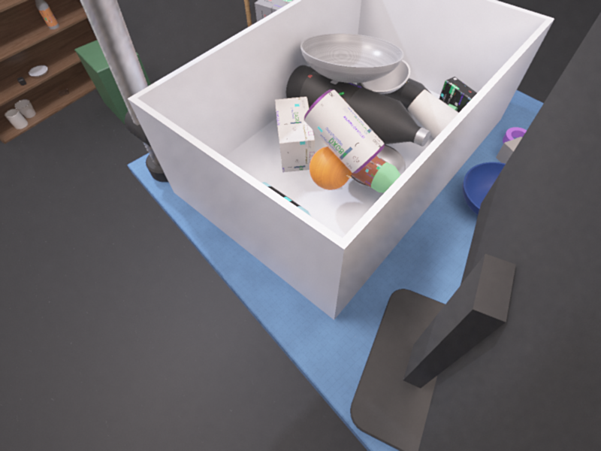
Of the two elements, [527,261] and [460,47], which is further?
[460,47]

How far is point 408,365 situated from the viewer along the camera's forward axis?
51.6cm

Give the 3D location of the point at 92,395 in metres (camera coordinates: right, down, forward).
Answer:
(-0.743, 0.607, 1.313)

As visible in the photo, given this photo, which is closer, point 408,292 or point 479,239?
point 479,239

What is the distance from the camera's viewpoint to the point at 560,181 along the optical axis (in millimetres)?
287

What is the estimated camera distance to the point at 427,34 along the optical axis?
0.79 m

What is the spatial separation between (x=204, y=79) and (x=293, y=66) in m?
0.24

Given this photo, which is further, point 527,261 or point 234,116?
point 234,116

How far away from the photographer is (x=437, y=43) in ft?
2.60

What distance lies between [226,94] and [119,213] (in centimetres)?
132.0

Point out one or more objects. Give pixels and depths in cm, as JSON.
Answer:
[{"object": "bowl", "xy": [351, 55], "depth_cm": 78.5}, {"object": "box", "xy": [294, 134], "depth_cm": 69.0}, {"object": "cup", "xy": [432, 113], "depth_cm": 71.6}, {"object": "can", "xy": [343, 131], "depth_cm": 55.1}]

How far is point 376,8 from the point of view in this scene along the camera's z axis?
2.736ft

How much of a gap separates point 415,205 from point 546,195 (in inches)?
11.04

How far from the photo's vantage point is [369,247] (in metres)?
0.49

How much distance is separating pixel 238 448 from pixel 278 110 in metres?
1.09

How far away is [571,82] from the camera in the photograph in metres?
0.35

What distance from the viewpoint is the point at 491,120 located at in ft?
2.37

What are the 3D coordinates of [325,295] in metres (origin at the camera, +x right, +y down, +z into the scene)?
(0.036, 0.101, 0.529)
